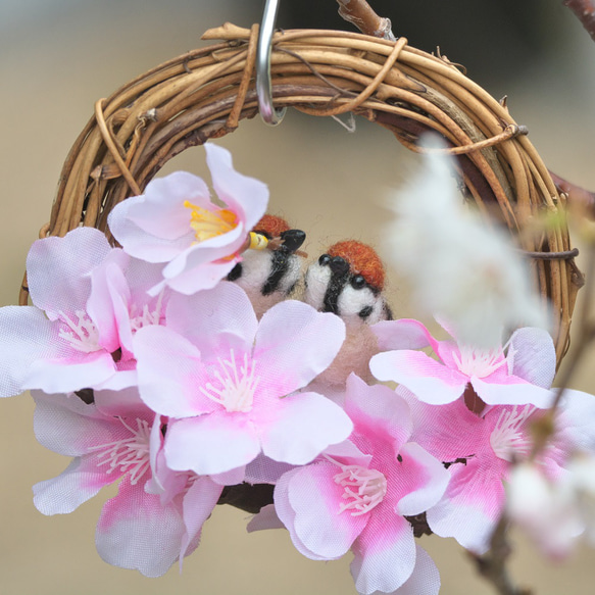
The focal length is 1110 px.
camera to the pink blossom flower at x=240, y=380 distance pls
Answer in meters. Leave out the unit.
0.240

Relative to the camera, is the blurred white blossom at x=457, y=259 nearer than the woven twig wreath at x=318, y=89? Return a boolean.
true

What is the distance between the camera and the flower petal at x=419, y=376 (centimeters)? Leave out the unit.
23.7

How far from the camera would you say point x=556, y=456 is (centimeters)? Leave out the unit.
24.4

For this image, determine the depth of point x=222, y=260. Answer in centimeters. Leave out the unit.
24.0

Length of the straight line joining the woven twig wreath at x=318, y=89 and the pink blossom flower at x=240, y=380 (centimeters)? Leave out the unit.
6.9

